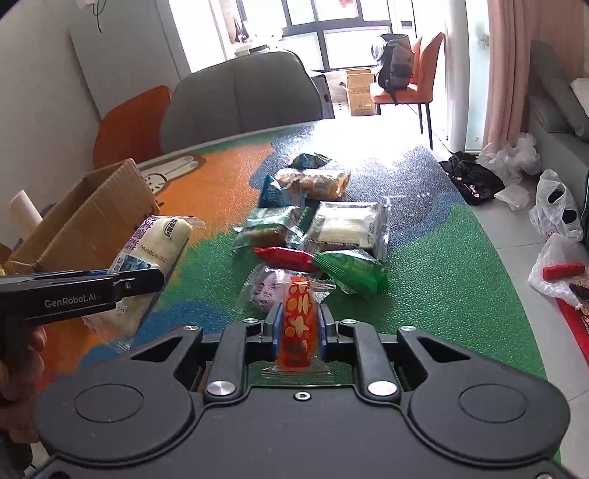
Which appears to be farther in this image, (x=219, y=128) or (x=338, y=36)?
(x=338, y=36)

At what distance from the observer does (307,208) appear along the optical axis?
0.297 metres

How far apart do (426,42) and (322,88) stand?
94.4cm

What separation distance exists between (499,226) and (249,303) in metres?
1.418

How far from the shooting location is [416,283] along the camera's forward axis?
21.7 cm

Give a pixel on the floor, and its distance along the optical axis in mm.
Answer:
(514,228), 1119 mm

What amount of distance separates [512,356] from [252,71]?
0.799 meters

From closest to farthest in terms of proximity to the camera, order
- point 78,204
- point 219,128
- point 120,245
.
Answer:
point 120,245 < point 78,204 < point 219,128

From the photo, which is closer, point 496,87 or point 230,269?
point 230,269

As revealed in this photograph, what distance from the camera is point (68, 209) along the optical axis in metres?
0.328

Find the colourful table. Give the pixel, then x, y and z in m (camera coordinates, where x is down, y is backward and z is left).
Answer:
[441,258], at (0.011, -0.228, -0.126)

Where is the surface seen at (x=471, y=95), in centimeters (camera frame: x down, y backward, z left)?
(-95.6, -133.3, -107.9)

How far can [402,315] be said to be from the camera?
0.199 m

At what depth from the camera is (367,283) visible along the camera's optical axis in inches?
7.94

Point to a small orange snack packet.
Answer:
[297,324]

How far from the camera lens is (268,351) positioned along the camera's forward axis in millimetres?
93

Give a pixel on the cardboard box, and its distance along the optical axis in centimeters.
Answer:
(85, 217), 24.1 centimeters

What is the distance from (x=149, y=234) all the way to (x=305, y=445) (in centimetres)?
20.9

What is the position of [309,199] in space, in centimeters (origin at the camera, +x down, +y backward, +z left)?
(-5.4, -31.8, -0.8)

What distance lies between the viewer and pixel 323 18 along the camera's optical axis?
222.6cm

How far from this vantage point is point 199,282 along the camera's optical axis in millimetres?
265
